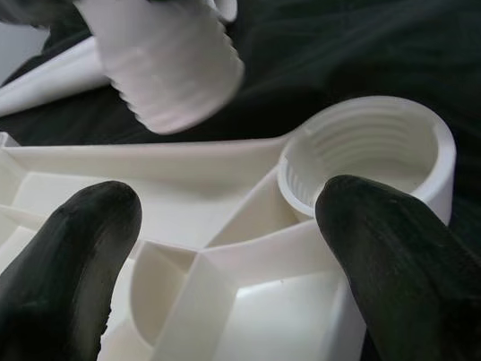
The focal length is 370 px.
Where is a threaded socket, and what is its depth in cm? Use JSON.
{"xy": [370, 162], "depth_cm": 13.2}
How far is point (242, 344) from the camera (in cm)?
12.0
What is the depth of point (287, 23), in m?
0.242
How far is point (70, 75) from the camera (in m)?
0.311
